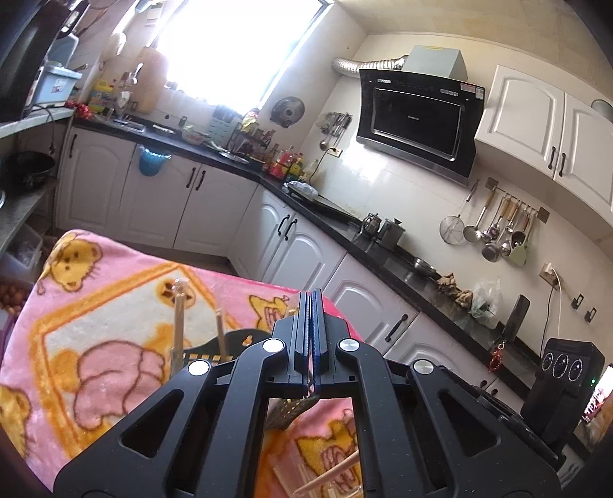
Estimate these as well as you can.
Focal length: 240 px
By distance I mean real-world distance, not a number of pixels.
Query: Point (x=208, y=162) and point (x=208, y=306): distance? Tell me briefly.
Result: 1.02 metres
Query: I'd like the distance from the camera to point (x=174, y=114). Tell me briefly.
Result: The camera is 1.35 metres from point (x=174, y=114).
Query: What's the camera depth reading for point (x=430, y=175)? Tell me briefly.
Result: 1.27 metres.
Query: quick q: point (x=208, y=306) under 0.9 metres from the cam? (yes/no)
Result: Yes
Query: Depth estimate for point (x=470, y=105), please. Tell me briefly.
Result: Maybe 0.83 metres.
